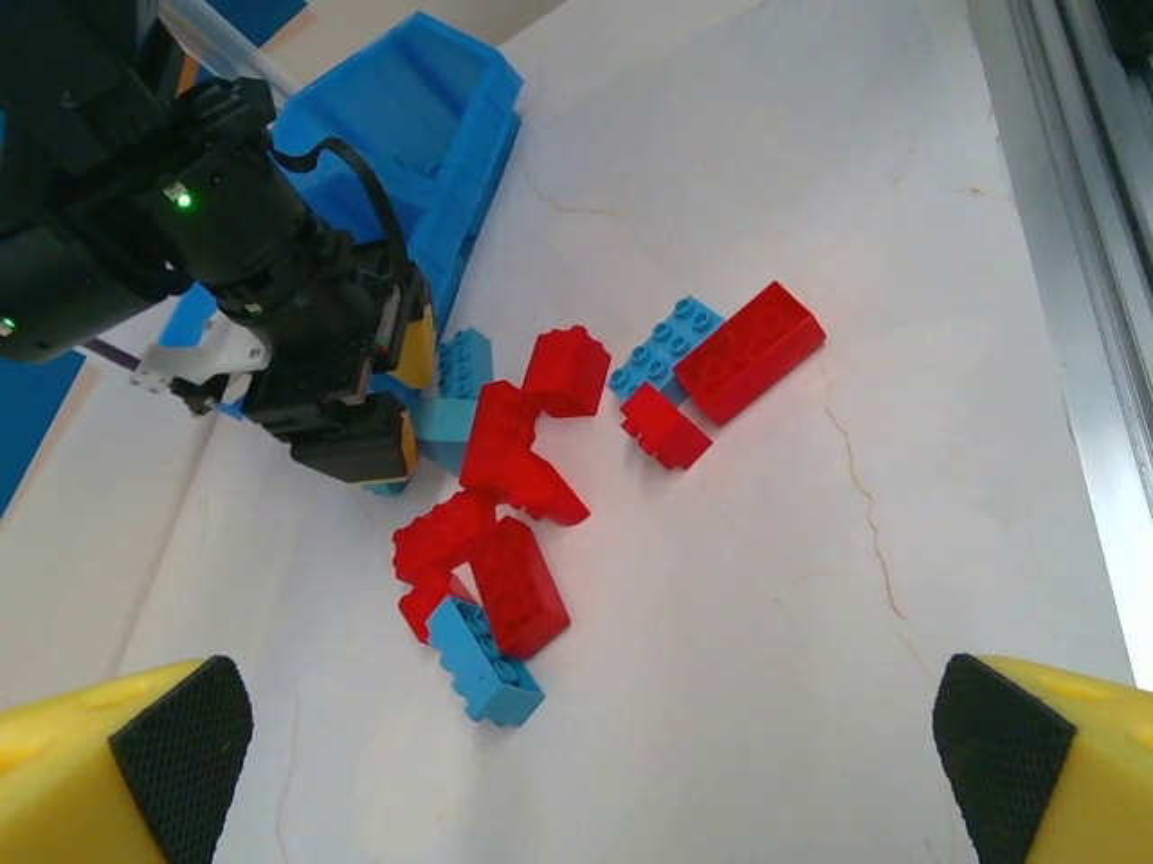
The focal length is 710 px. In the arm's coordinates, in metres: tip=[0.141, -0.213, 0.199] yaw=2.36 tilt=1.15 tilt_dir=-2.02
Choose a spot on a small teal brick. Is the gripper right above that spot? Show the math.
Small teal brick: pixel (498, 688)
Where the gripper would land: (946, 810)
Error right in the image ≈ -0.162 m
Error up in the image ≈ 0.056 m
Image right, in the arm's axes = (cos(yaw), sin(yaw)) = (cos(2.36), sin(2.36)) = (-0.710, 0.704)
Image up, in the arm's axes = (-sin(yaw), cos(yaw)) = (-0.704, -0.710)
Move = error right × image right + error up × image up = -0.162 × (-0.710, 0.704) + 0.056 × (-0.704, -0.710) = (0.076, -0.154) m
Target = tip + move = (0.141, -0.213) + (0.076, -0.154) = (0.217, -0.367) m
Length of the move = √(0.076² + (-0.154)²) = 0.172 m
Lined up (within 0.02 m)? 0.172 ≥ 0.02, so no
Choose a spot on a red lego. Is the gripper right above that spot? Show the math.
Red lego: pixel (750, 351)
Where the gripper would land: (946, 810)
Error right in the image ≈ -0.028 m
Error up in the image ≈ 0.186 m
Image right, in the arm's axes = (cos(yaw), sin(yaw)) = (cos(2.36), sin(2.36)) = (-0.710, 0.704)
Image up, in the arm's axes = (-sin(yaw), cos(yaw)) = (-0.704, -0.710)
Move = error right × image right + error up × image up = -0.028 × (-0.710, 0.704) + 0.186 × (-0.704, -0.710) = (-0.111, -0.152) m
Target = tip + move = (0.141, -0.213) + (-0.111, -0.152) = (0.030, -0.365) m
Length of the move = √((-0.111)² + (-0.152)²) = 0.188 m
Lined up (within 0.02 m)? 0.188 ≥ 0.02, so no
